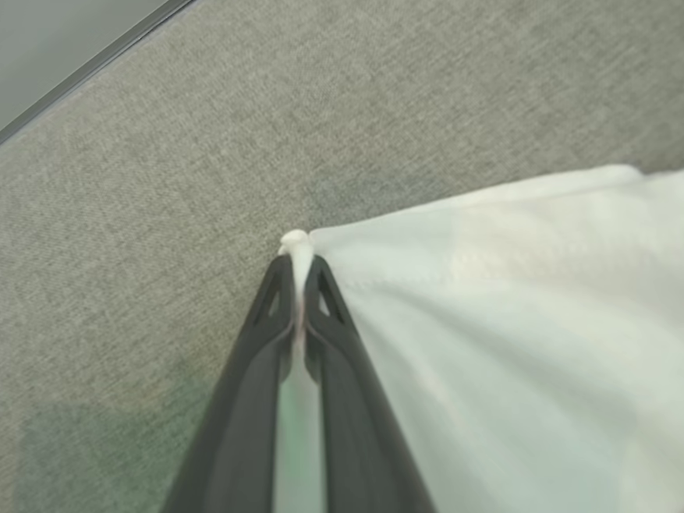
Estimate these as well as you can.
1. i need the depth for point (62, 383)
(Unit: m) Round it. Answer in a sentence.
The depth of point (62, 383) is 0.09 metres.
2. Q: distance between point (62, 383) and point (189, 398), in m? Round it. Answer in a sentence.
Between point (62, 383) and point (189, 398), the distance is 0.03 metres.
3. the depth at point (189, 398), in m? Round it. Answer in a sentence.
Measured from the camera, point (189, 398) is 0.09 metres away.
